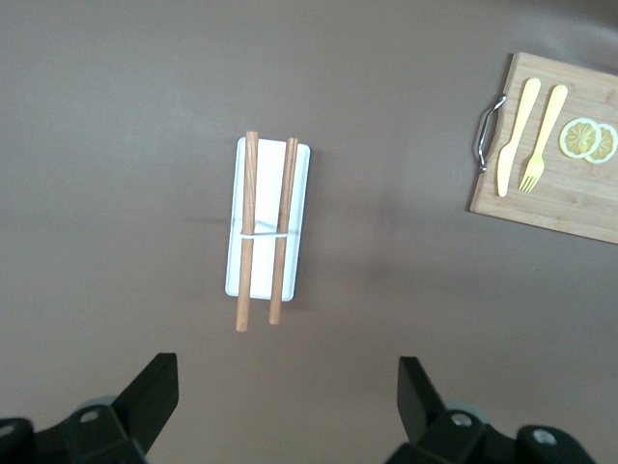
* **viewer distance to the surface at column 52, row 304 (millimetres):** 570
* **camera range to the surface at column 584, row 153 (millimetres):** 567
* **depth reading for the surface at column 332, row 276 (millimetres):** 590
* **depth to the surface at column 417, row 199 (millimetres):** 576
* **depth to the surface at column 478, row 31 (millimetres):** 540
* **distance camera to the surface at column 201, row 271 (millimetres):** 576
